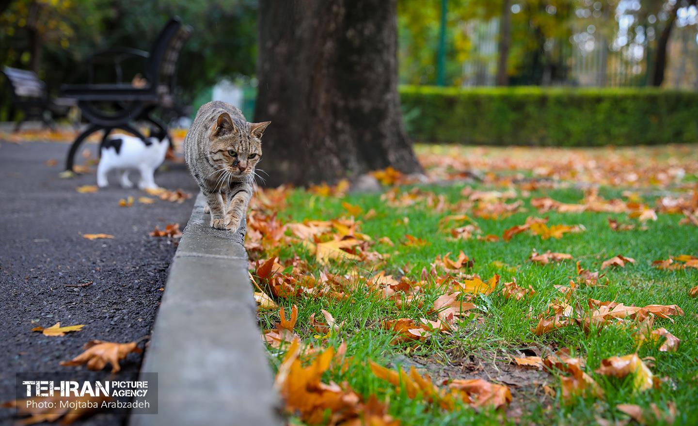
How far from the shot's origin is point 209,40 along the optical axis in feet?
51.7

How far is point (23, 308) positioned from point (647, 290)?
2678 millimetres

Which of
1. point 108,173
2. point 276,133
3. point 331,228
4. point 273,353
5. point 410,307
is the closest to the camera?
point 273,353

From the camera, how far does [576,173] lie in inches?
296

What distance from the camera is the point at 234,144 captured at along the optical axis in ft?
8.71

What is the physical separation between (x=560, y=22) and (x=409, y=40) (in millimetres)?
11466

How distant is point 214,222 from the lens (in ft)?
8.22

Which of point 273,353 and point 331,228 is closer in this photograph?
point 273,353

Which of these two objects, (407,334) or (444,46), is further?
(444,46)

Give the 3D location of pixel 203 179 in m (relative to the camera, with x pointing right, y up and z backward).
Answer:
(-0.73, 0.17, -2.82)

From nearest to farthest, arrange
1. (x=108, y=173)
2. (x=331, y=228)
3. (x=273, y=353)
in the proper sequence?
(x=273, y=353) < (x=331, y=228) < (x=108, y=173)

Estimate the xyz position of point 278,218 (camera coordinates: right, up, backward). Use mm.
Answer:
(-476, -36, -3793)

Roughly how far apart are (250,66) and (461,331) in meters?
15.9

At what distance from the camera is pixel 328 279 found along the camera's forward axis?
2.56 meters

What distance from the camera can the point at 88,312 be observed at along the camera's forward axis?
84.7 inches

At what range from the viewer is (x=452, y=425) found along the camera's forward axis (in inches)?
58.5

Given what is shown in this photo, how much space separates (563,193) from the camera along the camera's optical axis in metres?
5.45

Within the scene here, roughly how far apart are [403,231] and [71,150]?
13.5 ft

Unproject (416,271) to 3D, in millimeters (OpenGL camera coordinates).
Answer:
(334, -291, -2775)

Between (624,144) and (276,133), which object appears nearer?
(276,133)

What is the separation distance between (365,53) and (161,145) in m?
2.19

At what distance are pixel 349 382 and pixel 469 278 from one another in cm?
119

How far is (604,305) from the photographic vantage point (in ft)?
7.54
